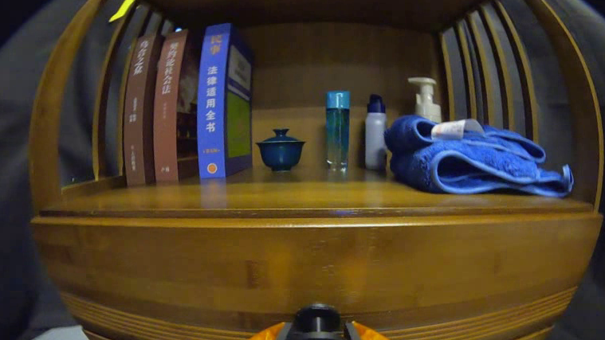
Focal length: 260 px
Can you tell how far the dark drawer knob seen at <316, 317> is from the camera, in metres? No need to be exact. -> roughly 0.12 metres
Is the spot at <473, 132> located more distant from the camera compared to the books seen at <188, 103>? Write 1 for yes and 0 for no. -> 0
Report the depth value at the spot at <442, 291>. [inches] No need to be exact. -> roughly 5 inches
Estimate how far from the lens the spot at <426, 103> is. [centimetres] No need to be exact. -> roughly 38 centimetres
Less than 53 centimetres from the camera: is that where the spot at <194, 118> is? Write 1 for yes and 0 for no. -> 1
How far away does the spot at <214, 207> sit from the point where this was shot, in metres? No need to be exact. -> roughly 0.15 metres
